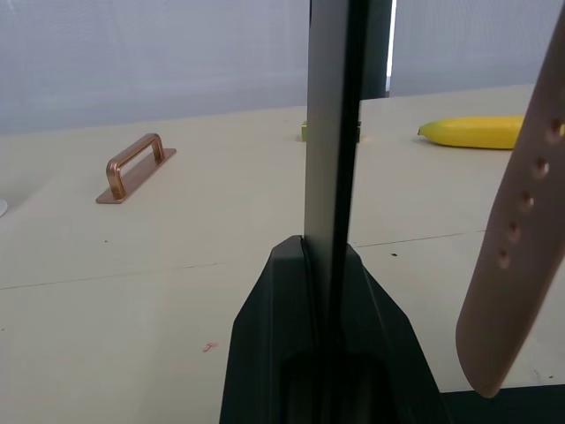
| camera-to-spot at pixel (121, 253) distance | 10 in |
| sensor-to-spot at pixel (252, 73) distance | 28 in |
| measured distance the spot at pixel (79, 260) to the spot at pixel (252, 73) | 22 in |
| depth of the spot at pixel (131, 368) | 7 in |
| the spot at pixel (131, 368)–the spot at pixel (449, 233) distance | 9 in |
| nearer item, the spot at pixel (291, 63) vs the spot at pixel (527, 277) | the spot at pixel (527, 277) |
